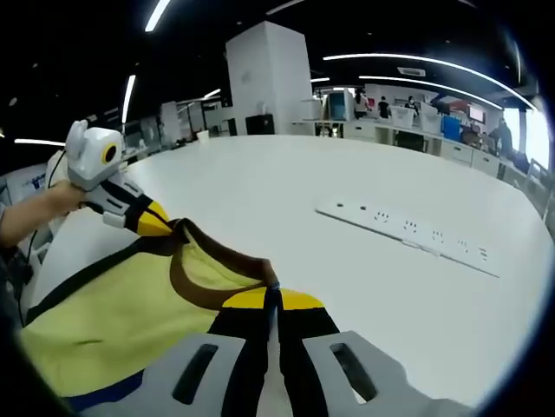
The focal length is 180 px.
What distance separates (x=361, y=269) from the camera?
152mm

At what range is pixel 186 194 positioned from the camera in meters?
0.371

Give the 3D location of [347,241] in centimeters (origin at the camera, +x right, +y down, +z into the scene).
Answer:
(8.1, 3.6, 19.0)

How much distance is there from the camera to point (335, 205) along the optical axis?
0.845 feet

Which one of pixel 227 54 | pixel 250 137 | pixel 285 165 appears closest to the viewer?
pixel 285 165

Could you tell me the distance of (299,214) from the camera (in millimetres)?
251

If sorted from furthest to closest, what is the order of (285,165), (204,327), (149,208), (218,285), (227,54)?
1. (227,54)
2. (285,165)
3. (149,208)
4. (218,285)
5. (204,327)

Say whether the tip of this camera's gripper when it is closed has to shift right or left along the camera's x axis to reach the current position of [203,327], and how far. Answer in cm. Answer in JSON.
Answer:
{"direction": "left", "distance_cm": 6.6}

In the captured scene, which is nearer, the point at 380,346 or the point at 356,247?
the point at 380,346

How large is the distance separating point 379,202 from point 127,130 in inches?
276.99

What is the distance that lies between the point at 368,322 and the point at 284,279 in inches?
3.28

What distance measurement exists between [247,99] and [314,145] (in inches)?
103.51

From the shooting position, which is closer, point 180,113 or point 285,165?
point 285,165

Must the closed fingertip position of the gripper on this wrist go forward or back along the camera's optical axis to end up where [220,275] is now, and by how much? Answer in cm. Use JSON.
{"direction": "forward", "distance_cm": 3.7}

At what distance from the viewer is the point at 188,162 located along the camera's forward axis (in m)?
0.681

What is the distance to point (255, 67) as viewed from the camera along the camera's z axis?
7.358 ft

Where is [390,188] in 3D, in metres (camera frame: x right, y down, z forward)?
(0.213, -0.036, 0.286)

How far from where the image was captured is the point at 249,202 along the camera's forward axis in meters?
0.297

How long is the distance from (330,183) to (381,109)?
658.5 cm

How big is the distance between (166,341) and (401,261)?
0.224 m

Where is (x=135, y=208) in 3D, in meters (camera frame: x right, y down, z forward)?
(-0.179, -0.001, 0.189)

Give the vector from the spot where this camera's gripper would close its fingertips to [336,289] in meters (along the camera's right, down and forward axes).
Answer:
(0.042, 0.013, 0.011)

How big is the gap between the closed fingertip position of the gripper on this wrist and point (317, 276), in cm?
4.0

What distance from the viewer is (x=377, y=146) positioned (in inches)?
23.60

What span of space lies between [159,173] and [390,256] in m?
0.756

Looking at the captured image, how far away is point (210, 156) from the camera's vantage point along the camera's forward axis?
703mm

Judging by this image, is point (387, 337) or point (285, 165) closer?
point (387, 337)
